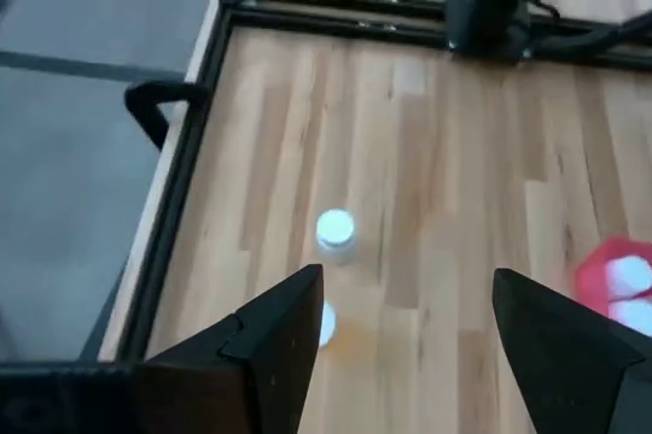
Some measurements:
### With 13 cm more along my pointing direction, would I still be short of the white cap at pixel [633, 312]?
Yes

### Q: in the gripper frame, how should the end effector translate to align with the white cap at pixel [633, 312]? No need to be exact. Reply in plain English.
Depth aside, aligning with the white cap at pixel [633, 312] needs a move of 23 cm right and 16 cm down.

